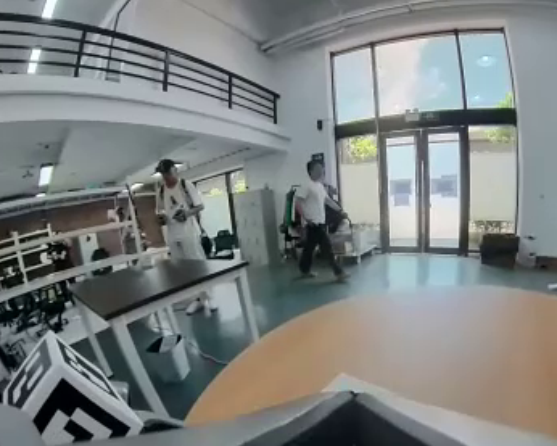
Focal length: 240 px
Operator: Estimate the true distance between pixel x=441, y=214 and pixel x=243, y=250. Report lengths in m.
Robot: 4.15
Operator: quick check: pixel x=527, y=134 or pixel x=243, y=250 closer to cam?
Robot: pixel x=527, y=134
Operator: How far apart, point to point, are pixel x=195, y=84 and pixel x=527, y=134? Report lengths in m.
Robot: 5.06
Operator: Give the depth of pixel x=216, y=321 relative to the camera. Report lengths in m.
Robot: 2.41
